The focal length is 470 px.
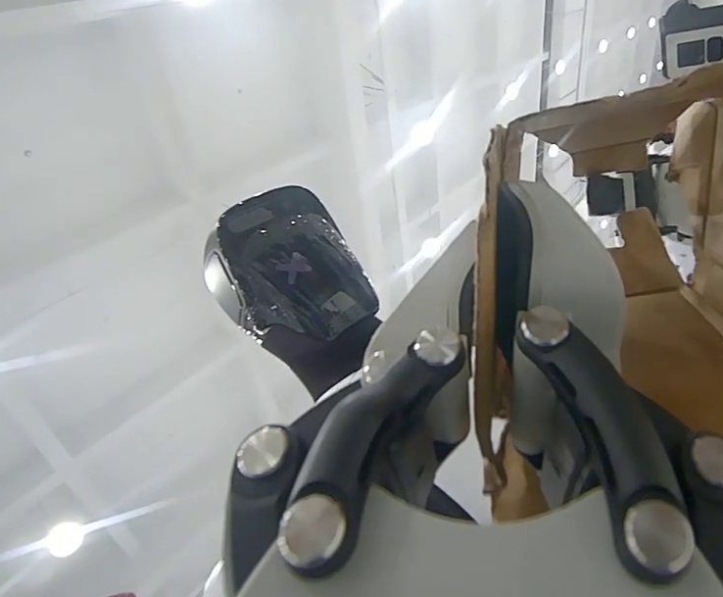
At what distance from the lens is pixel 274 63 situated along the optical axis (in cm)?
401.3

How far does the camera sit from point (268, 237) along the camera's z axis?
60.2cm

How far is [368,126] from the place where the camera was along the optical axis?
4620 mm

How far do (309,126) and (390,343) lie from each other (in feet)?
15.048

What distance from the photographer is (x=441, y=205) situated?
552.1cm

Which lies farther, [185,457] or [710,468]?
[185,457]

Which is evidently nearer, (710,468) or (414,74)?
(710,468)

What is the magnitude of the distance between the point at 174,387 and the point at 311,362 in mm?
4401

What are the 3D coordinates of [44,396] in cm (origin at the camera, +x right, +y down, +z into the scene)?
(-232.3, 70.8, 417.1)

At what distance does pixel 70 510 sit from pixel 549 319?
528.4 cm

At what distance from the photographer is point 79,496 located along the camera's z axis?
14.915 ft

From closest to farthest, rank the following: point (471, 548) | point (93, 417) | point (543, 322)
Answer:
point (471, 548), point (543, 322), point (93, 417)

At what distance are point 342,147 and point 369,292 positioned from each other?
13.890ft

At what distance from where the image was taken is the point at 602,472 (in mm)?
67

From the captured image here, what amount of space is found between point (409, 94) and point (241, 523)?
16.892 feet

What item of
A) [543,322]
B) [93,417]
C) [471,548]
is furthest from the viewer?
[93,417]

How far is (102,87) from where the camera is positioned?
358.4 centimetres

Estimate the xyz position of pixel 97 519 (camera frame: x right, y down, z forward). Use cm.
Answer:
(-213.7, 179.7, 468.2)

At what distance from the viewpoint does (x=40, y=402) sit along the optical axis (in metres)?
4.168

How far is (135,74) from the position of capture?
11.928ft

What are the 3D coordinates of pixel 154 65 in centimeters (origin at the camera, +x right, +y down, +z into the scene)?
(-155.2, -174.8, 366.2)

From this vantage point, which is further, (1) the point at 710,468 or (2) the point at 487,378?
(2) the point at 487,378

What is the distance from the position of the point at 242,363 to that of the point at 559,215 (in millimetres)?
5009
